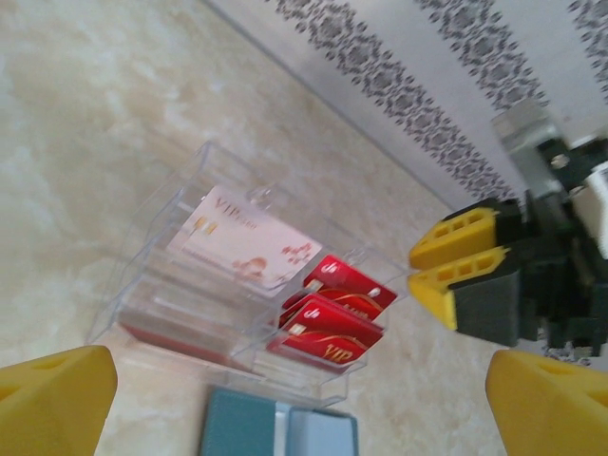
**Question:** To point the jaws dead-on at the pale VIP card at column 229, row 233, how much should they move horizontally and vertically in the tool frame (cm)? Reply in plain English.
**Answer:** The in-plane displacement from the gripper axis to the pale VIP card at column 229, row 233 amounts to 4.6 centimeters left and 3.6 centimeters down.

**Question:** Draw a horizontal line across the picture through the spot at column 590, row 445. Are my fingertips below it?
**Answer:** No.

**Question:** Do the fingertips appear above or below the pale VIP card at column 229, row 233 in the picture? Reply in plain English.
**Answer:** In the picture, the fingertips are below the pale VIP card at column 229, row 233.

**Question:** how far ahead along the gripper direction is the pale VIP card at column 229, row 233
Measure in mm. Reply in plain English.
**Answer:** To be level with the pale VIP card at column 229, row 233, the gripper must still advance 148 millimeters.

